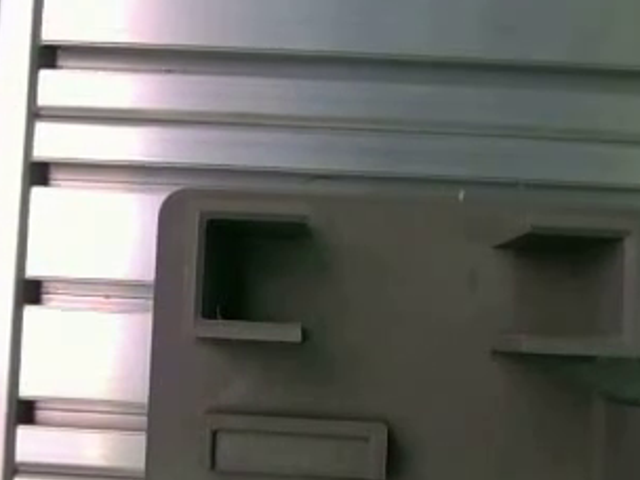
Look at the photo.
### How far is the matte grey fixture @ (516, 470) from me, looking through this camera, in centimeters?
Approx. 26.5 cm

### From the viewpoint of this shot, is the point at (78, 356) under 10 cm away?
No

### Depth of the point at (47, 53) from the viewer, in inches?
Approx. 11.1 in

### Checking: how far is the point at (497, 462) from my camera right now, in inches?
Approx. 10.4 in

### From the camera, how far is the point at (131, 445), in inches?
Approx. 10.6 in

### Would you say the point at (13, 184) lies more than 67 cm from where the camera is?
No

